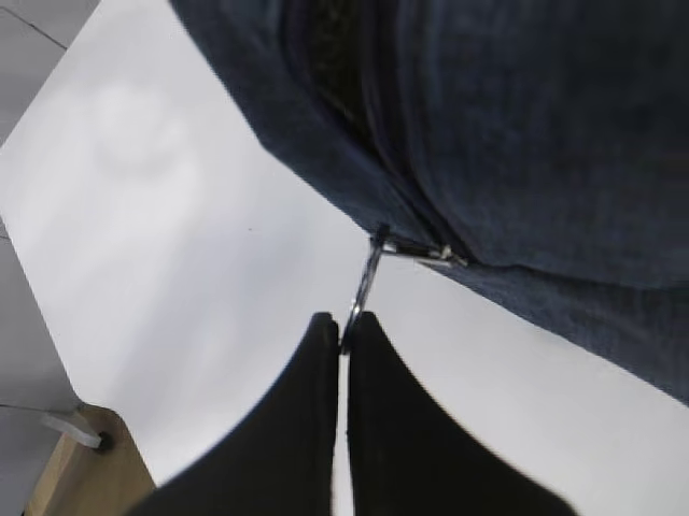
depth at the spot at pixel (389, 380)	88 millimeters
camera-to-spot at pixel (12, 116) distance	983 millimeters
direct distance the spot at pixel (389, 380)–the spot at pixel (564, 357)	138 millimeters
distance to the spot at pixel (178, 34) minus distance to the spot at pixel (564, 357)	277 millimeters
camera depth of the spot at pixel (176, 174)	393 millimeters
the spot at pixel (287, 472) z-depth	63 millimeters
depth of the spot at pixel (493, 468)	65 millimeters
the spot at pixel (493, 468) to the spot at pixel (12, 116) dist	1145 millimeters
